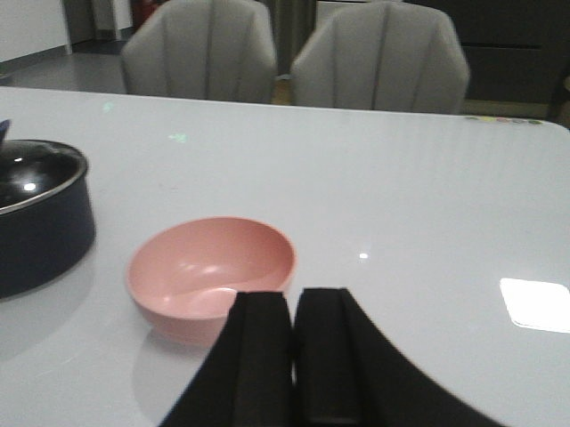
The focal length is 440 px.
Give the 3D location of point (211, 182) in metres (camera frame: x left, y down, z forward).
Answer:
(0.098, -0.028, 0.603)

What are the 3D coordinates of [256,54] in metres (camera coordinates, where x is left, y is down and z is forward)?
(0.076, -0.432, 1.279)

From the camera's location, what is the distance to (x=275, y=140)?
745 millimetres

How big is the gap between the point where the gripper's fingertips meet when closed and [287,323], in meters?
0.02

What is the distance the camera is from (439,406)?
2.73 inches

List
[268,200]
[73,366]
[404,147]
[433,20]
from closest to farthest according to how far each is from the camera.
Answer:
1. [73,366]
2. [268,200]
3. [404,147]
4. [433,20]

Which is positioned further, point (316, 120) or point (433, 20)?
point (433, 20)

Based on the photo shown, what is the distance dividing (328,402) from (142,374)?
0.29m

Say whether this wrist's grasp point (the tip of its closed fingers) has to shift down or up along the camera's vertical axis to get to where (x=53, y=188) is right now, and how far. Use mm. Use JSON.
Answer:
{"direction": "up", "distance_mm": 45}

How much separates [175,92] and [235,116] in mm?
639

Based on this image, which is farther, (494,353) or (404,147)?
(404,147)

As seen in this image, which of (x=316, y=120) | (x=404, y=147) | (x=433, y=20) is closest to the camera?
(x=404, y=147)

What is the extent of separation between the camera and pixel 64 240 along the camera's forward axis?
41.2cm

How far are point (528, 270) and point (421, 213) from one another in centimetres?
13.3

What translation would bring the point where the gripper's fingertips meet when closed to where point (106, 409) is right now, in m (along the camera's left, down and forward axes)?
(0.122, 0.108, 0.183)

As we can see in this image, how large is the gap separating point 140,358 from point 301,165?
39.0 centimetres

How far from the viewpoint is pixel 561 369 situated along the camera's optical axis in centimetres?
33.3

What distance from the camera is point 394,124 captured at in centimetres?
82.6

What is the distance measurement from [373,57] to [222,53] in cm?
46.1

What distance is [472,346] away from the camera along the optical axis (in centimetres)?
35.2

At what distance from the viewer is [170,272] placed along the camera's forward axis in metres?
0.39

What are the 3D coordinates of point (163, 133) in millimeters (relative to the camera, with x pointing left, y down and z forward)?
(208, -121, 768)

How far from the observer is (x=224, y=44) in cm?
135.5

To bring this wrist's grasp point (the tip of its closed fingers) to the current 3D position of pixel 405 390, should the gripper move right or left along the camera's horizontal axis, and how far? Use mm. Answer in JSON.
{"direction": "right", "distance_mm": 17}

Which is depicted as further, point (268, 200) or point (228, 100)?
point (228, 100)

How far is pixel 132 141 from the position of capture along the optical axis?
28.84 inches
